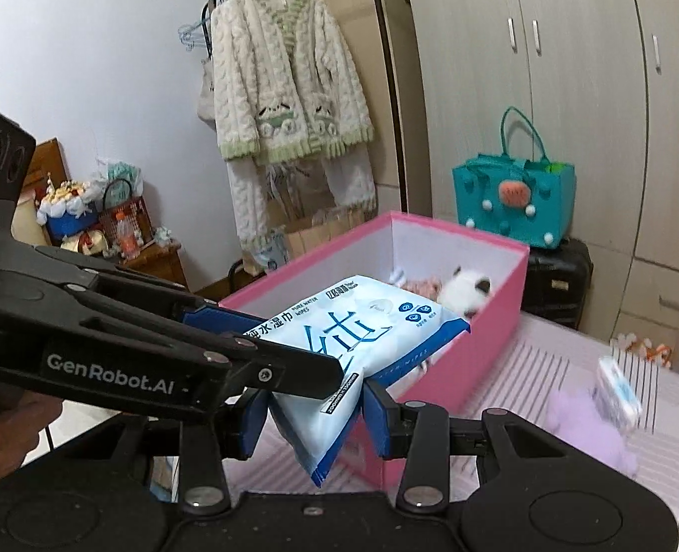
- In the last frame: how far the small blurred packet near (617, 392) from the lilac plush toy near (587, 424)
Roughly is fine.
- 53 millimeters
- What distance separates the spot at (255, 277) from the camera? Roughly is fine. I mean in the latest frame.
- 1843 millimeters
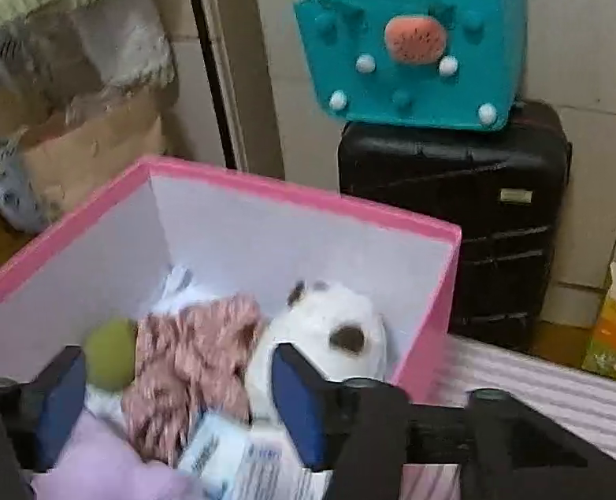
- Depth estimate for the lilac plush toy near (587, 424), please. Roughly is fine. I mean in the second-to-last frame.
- 248 millimeters
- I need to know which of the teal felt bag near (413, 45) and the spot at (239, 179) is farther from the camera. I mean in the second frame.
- the teal felt bag near (413, 45)
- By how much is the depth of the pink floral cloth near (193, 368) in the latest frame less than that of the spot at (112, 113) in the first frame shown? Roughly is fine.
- 894 millimeters
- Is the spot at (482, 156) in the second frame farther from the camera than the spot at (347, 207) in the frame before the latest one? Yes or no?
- no
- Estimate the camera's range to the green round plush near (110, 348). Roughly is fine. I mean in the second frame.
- 319 millimeters
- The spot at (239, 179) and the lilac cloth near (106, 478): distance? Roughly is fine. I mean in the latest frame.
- 172 millimeters
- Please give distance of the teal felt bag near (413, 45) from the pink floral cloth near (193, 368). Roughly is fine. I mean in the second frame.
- 559 millimeters
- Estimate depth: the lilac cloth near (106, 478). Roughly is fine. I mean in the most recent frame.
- 240 millimeters
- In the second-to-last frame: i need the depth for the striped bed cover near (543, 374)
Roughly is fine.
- 346 millimeters
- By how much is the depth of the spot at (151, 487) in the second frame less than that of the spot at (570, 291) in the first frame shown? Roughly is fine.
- 577 millimeters
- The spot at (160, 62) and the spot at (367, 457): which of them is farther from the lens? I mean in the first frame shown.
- the spot at (160, 62)
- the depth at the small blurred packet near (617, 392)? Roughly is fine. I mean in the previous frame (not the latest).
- 264 millimeters
